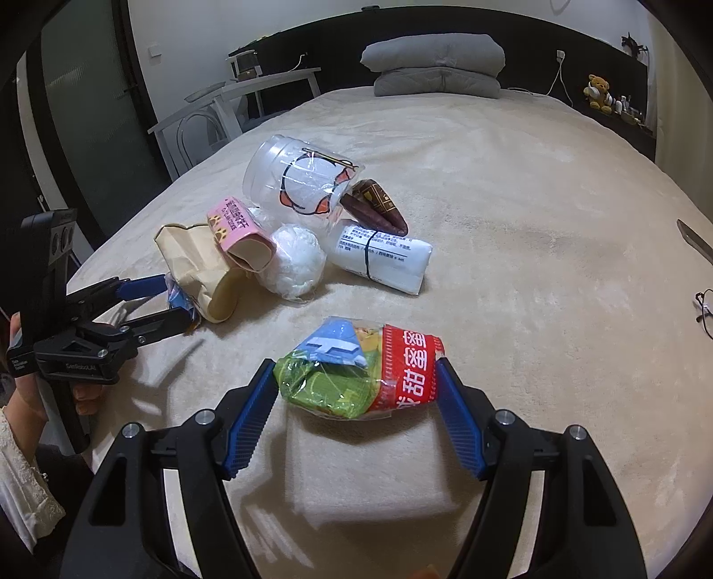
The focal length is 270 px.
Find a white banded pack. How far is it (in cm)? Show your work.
Position in the image: (379, 258)
Edges: (325, 240), (425, 270)
Span in pixels = sqrt((425 - 325)^2 + (270 - 240)^2) = 104 px
Real span: about 7.0 cm
Depth = focal length * real span / span in pixels = 270 * 7.0 / 104 = 18.2 cm
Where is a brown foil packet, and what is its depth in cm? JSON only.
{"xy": [379, 207], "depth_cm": 18.8}
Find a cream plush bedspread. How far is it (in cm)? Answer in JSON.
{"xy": [512, 188], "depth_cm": 25.5}
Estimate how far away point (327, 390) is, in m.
0.10
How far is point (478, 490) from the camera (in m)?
0.09
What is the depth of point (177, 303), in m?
0.17
